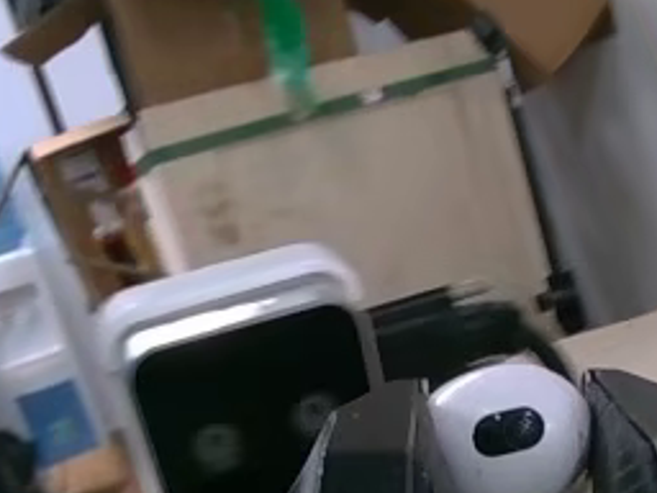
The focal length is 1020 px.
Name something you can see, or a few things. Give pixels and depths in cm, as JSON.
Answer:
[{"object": "earbud", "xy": [511, 466], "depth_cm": 9.4}]

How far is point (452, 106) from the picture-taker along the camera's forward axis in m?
1.085

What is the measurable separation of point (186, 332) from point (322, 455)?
87 millimetres

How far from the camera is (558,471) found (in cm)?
9.3

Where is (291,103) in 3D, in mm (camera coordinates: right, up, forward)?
(-34, 141, 1051)

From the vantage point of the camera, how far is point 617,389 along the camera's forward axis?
3.55 inches

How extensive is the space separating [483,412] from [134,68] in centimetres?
101.1

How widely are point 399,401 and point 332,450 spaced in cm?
1.0

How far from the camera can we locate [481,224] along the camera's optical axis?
1106 millimetres

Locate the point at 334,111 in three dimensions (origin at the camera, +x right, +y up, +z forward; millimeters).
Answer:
(9, 135, 1058)

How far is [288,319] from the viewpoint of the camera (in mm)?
163

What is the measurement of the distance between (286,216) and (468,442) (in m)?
0.968

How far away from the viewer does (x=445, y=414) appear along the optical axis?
0.096m

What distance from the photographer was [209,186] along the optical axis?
1.042 meters

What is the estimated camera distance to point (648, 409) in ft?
0.272
